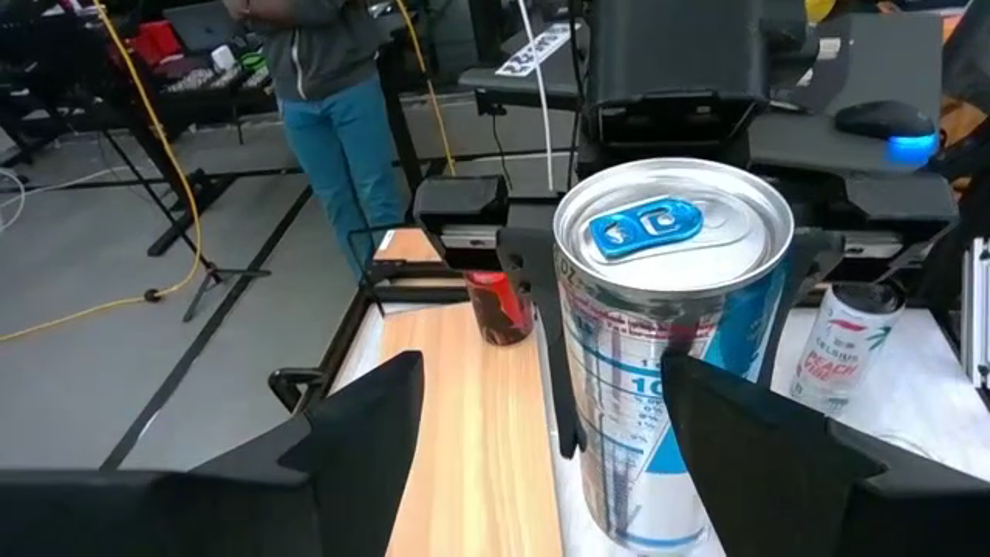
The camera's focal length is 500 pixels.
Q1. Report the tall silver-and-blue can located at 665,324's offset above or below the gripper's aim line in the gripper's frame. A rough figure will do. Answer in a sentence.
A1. In the tool frame, the up-or-down offset from the tool line to the tall silver-and-blue can located at 665,324 is 0.01 metres up.

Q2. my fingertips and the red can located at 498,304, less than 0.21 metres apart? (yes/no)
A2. No

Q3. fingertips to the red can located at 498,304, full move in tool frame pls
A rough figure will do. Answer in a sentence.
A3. Measured from the fingertips in the end effector's frame, the red can located at 498,304 lies 0.01 metres left, 0.15 metres down and 0.40 metres forward.

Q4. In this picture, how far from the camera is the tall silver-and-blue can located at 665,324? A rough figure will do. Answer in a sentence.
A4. The tall silver-and-blue can located at 665,324 lies at roughly 0.11 metres from the camera.

